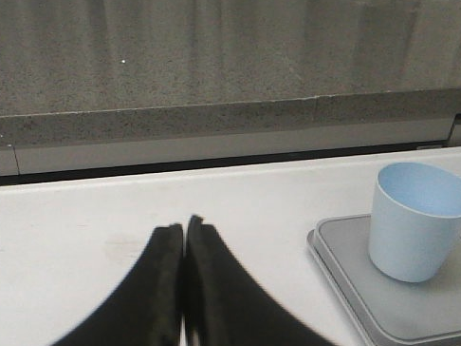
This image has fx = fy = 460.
Please tell me how long the cup is.
Answer:
Around 10.0cm
Find the depth of the cup.
Answer:
Around 37.0cm
